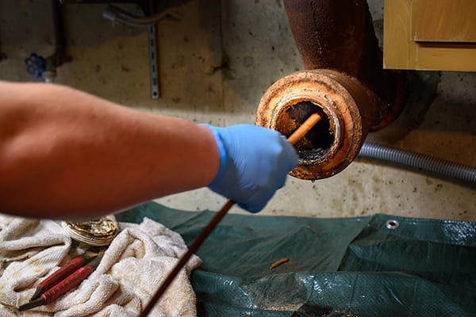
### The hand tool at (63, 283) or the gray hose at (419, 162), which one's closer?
hand tool

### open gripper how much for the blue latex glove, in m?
0.10

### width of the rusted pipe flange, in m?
0.15

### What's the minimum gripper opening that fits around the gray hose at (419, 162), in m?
0.03

